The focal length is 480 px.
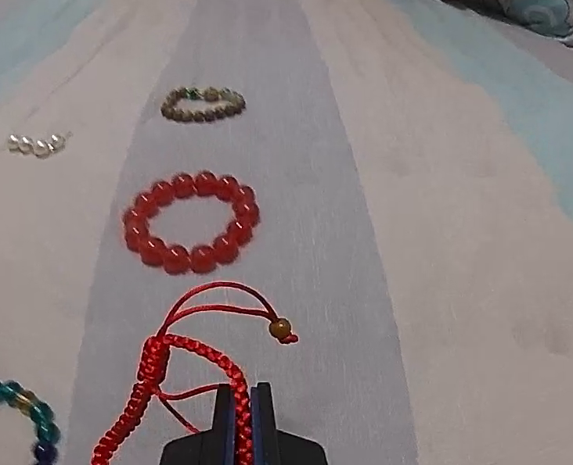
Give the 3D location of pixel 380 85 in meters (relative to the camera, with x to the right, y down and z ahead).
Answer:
(0.085, -0.132, 0.411)

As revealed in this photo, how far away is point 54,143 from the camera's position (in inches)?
12.18

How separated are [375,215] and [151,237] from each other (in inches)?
4.97

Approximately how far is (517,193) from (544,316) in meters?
0.105

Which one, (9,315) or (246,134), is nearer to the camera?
(9,315)

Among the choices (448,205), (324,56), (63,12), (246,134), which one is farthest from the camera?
(63,12)

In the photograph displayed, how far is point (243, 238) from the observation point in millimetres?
254

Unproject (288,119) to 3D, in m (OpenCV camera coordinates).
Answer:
(0.002, -0.084, 0.350)

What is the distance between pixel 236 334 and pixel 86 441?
0.082m

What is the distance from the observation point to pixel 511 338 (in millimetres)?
217

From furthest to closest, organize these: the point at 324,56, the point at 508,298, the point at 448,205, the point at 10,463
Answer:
the point at 324,56
the point at 448,205
the point at 508,298
the point at 10,463

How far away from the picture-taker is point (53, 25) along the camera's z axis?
0.554m

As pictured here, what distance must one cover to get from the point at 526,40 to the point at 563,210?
1.533 ft

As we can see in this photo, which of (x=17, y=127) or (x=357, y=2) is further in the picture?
(x=357, y=2)

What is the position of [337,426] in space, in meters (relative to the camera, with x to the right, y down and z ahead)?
(0.022, 0.077, 0.182)

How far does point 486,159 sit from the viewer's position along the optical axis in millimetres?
331

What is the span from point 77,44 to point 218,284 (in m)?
0.410

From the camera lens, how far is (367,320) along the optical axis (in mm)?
221

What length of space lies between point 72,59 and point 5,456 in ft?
1.378

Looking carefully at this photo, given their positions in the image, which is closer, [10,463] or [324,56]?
[10,463]

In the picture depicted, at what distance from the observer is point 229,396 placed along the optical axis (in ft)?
0.365

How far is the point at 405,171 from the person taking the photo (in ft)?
1.014

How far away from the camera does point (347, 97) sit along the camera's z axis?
387 mm
